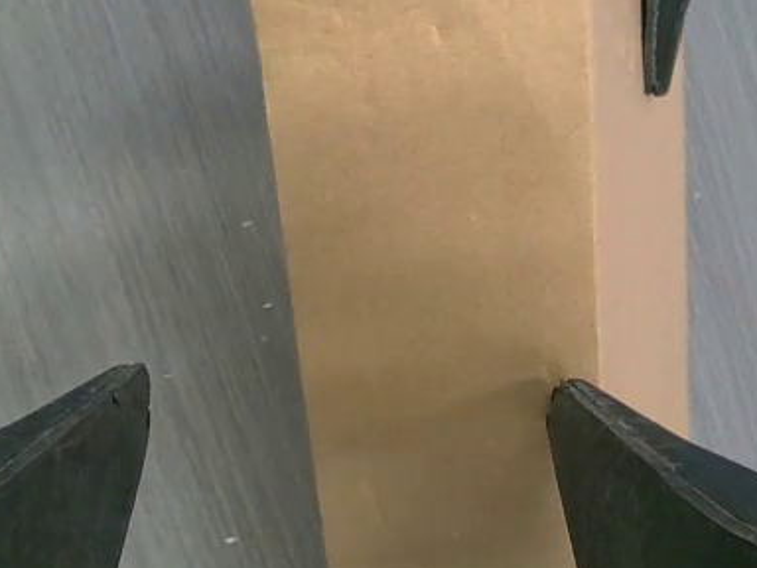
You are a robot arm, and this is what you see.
need to line the fingers up with the paper box located at x=481, y=168, which way, left or right?
Options: right | left
right
How much more must the gripper move forward for its fingers to be level with the paper box located at x=481, y=168?
Options: 1.4 centimetres | 0.7 centimetres | 5.3 centimetres | 2.8 centimetres
2.8 centimetres
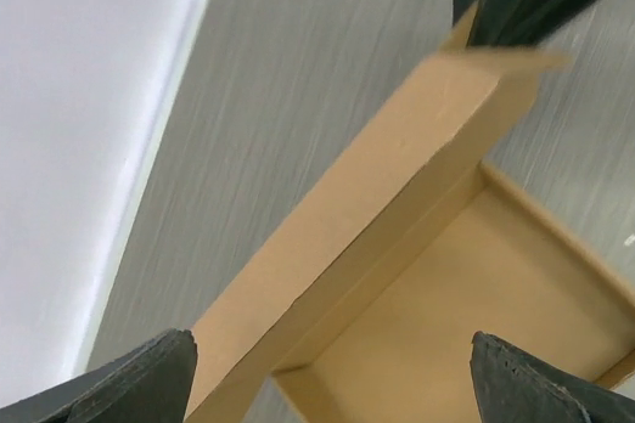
need to line the fingers up with the box located at x=412, y=249, which way, left or right?
Options: right | left
right
How much more must the gripper move forward for its fingers to be level with the box located at x=412, y=249?
Options: 5.6 centimetres | 20.7 centimetres | 39.7 centimetres | 10.8 centimetres
20.7 centimetres
